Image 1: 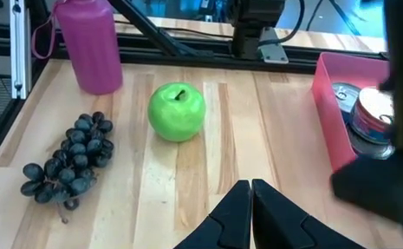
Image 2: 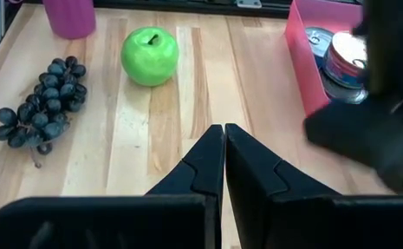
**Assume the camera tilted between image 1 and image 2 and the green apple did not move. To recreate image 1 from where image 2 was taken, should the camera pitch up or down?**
up

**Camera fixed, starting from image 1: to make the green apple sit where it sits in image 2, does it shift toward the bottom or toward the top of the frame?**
toward the top

